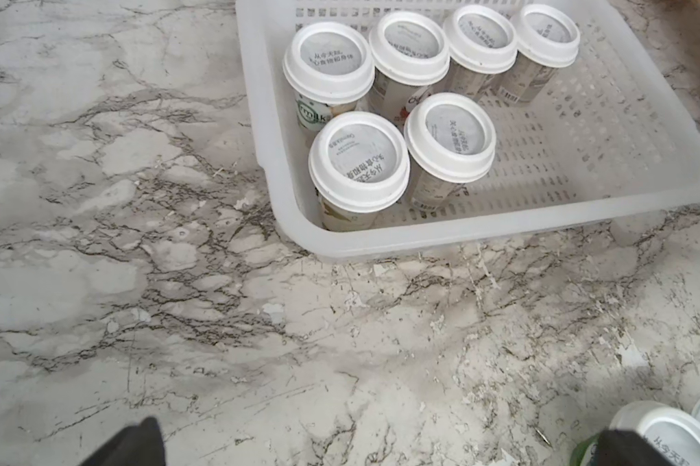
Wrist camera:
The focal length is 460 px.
Q: Which side of the fingers is the white basket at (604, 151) on, and how far over?
A: Something like 20.7 cm to the right.
Q: how far do the fingers have to go forward to get to the white basket
A: Something like 32.3 cm.
